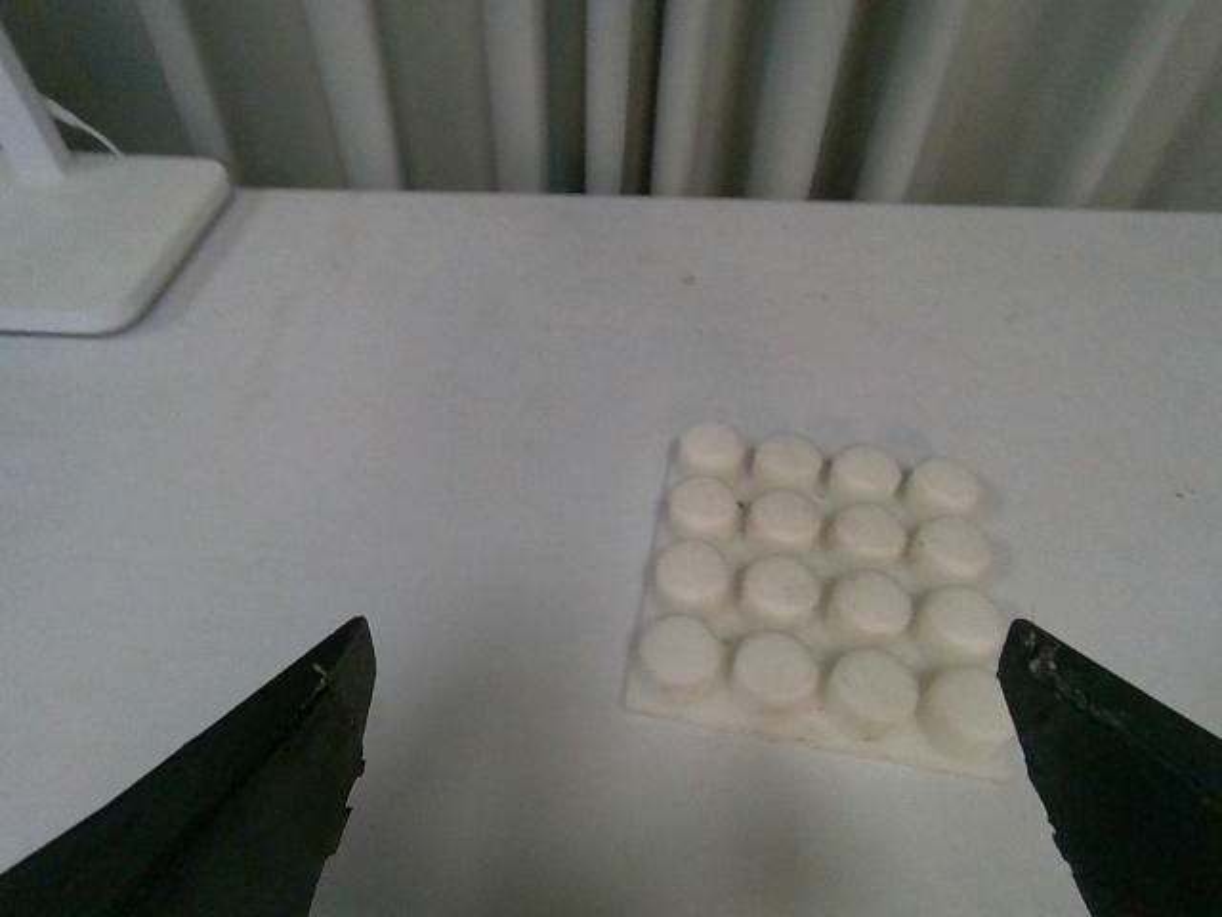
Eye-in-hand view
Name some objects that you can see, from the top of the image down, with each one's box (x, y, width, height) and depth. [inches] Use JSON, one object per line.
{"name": "white monitor stand", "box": [0, 27, 229, 307], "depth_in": 16.4}
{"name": "white studded square block", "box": [624, 422, 390, 359], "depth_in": 11.0}

